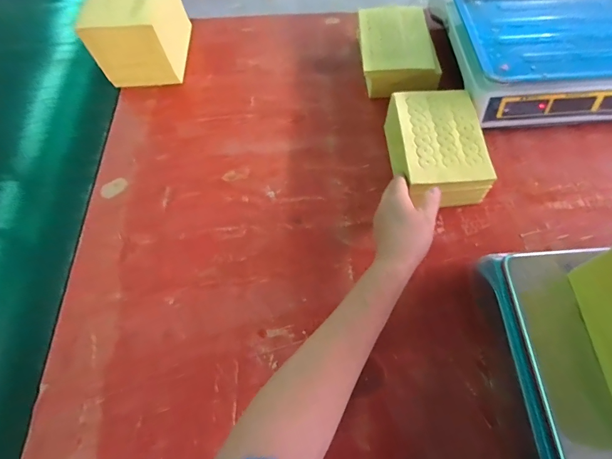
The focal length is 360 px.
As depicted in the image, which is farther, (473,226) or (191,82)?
(191,82)

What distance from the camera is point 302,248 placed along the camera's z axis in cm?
49.4

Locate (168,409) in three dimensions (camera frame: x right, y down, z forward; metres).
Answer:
(-0.151, 0.200, 0.422)

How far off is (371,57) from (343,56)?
0.089 metres

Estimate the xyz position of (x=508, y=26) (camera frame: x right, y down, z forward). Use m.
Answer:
(0.310, -0.310, 0.504)

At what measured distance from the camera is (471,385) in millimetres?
395

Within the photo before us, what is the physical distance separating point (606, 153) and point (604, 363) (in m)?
0.379

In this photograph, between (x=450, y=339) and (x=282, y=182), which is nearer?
(x=450, y=339)

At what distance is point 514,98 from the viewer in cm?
48.0

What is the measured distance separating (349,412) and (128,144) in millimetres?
517

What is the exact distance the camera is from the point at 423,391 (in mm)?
403

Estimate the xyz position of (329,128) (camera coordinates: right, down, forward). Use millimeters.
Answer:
(40, -167, 579)

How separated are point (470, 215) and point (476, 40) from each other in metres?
0.259

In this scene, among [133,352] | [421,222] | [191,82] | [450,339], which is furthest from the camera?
[191,82]

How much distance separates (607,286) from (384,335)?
235mm

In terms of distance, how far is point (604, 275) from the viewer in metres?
0.291

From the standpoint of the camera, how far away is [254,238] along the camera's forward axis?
1.654ft

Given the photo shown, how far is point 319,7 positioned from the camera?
208.6 cm

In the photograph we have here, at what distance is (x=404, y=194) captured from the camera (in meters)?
0.412

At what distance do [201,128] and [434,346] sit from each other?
1.582ft

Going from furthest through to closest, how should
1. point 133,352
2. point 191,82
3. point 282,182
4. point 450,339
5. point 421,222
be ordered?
point 191,82, point 282,182, point 133,352, point 450,339, point 421,222

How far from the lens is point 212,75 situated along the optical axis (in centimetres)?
64.5
